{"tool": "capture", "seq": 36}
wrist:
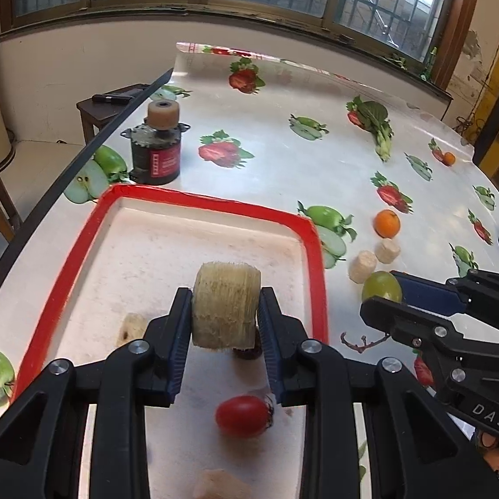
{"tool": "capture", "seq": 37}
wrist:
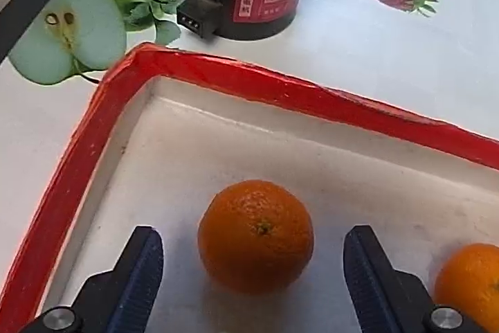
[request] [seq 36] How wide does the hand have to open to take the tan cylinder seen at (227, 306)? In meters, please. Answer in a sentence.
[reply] A gripper closing on the tan cylinder seen at (227, 306) needs an opening of about 0.027 m.
